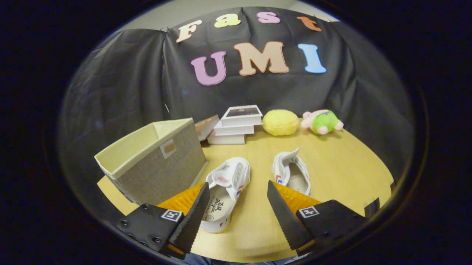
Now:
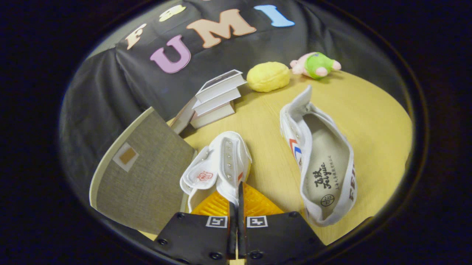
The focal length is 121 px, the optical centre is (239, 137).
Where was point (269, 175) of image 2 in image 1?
[255, 191]
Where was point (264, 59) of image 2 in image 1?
[284, 102]
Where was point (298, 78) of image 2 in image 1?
[303, 130]
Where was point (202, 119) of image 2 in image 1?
[217, 139]
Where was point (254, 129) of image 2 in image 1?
[255, 160]
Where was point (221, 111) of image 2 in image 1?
[235, 139]
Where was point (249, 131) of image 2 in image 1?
[251, 161]
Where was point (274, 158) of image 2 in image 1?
[262, 182]
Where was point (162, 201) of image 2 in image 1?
[172, 188]
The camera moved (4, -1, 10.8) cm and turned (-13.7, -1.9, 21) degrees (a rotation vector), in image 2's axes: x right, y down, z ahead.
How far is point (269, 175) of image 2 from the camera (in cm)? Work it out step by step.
Same point in image 1: (255, 191)
Lens distortion: too large to triangulate
Depth by eye ≈ 18.3 cm
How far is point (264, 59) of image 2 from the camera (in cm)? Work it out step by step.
Same point in image 1: (284, 102)
Lens distortion: too large to triangulate
Depth by eye ≈ 61.4 cm
